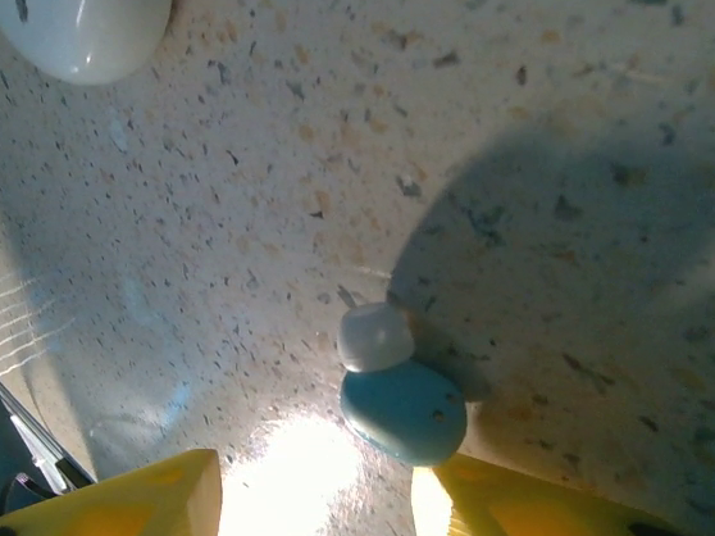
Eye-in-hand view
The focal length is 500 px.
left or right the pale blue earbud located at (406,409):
Right.
